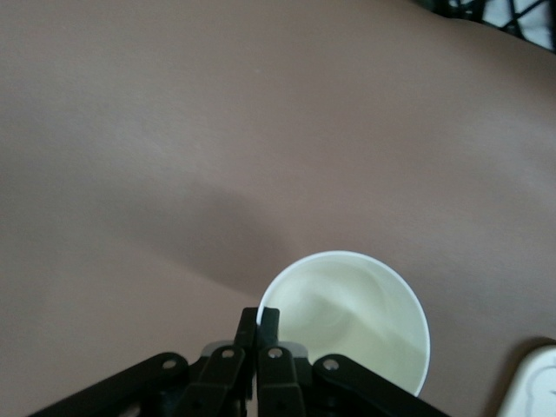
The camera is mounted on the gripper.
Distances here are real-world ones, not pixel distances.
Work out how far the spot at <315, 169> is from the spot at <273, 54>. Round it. Looks like 11 centimeters.
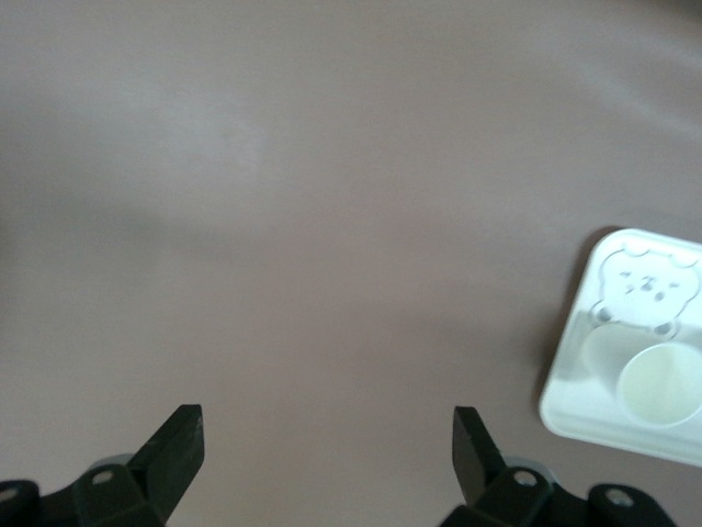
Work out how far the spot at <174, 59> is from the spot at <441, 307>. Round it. Looks like 35 centimeters.
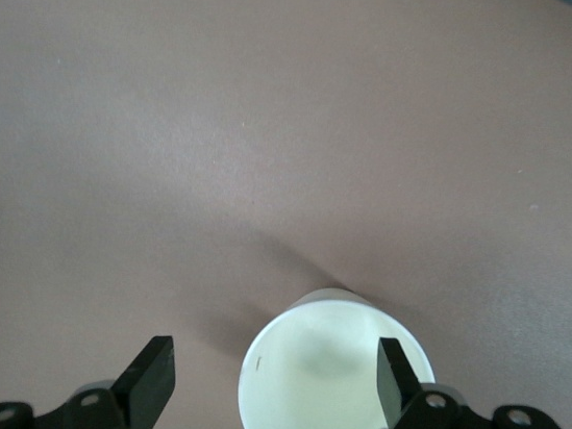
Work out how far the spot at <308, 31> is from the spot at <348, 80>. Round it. Looks like 4 centimeters.
